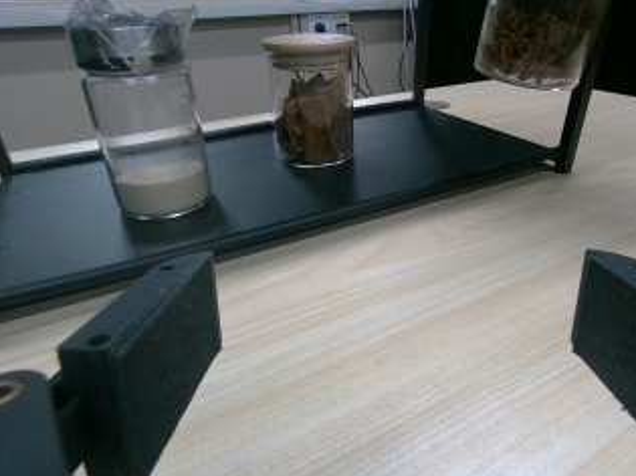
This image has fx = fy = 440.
**Question:** Going by depth from the camera, is the spot at pixel (556, 232) the nearer one relative to the spot at pixel (267, 458)?
**Answer:** nope

**Question:** What's the camera-distance offset of the spot at pixel (404, 57) beyond the spot at pixel (142, 446), in inches? Reply in plain English.
**Answer:** The gap is 67.5 inches.

**Question:** Quick one: depth of the spot at pixel (544, 327), in inches? Reply in plain English.
**Answer:** It's about 7.2 inches away.

**Question:** Give me the depth of the spot at pixel (182, 307). Measure in inches. Reply in plain English.
**Answer:** Looks like 3.4 inches.

**Question:** i need the depth for the spot at pixel (27, 186)
Measure in inches. Reply in plain English.
**Answer:** I'd estimate 13.1 inches.

